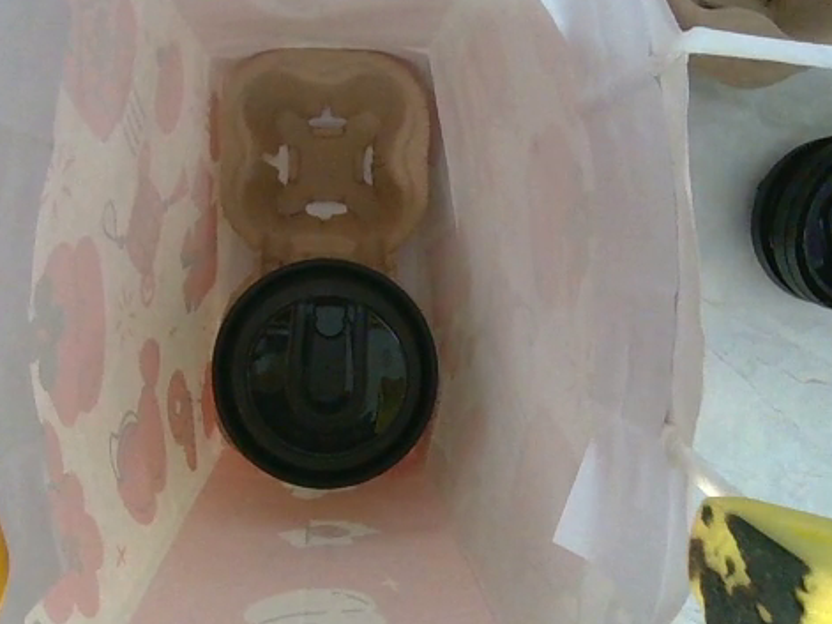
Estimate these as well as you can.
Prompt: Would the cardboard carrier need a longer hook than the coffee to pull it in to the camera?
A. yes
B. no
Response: A.

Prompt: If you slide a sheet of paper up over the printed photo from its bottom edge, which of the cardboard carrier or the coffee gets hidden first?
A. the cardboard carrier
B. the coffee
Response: B.

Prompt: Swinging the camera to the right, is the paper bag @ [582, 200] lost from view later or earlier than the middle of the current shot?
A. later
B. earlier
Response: A.

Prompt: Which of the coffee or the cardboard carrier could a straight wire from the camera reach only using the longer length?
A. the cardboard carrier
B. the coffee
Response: A.

